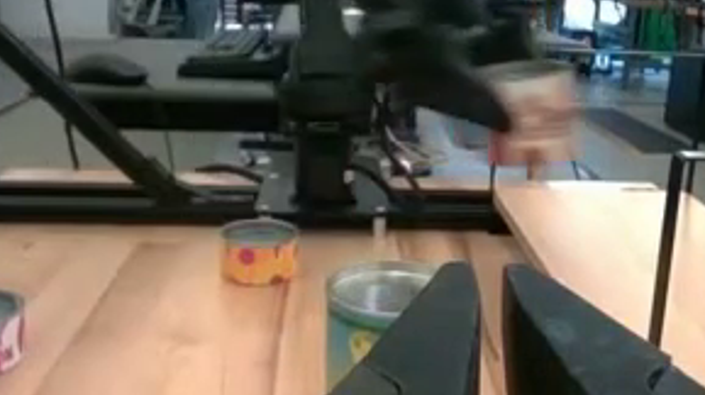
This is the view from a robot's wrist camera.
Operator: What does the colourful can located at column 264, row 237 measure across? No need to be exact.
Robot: Roughly 6 centimeters.
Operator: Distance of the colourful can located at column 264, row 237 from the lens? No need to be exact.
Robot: That's 65 centimeters.
